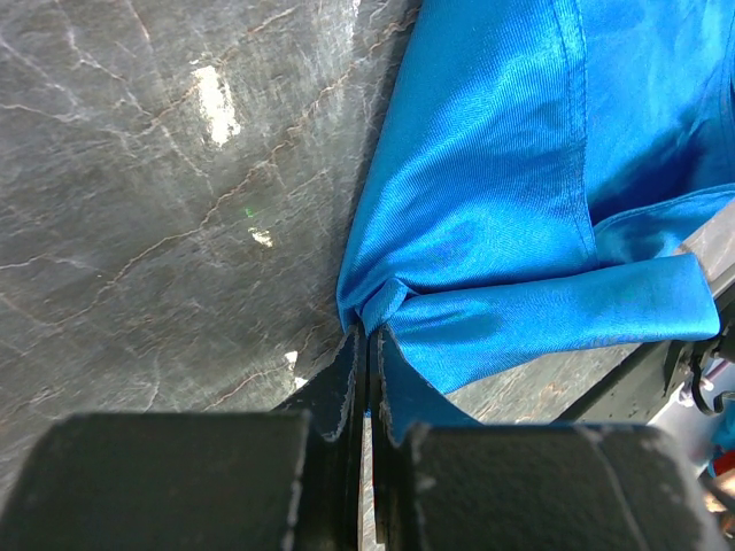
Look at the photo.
closer to viewer the point at x=30, y=410 vs the point at x=461, y=214 ... The point at x=30, y=410
closer to viewer the point at x=687, y=287 vs the point at x=311, y=131 ... The point at x=311, y=131
closer to viewer the point at x=492, y=164 vs the point at x=426, y=49 ... The point at x=426, y=49
sensor-to-point at x=501, y=56 distance ... 130 millimetres
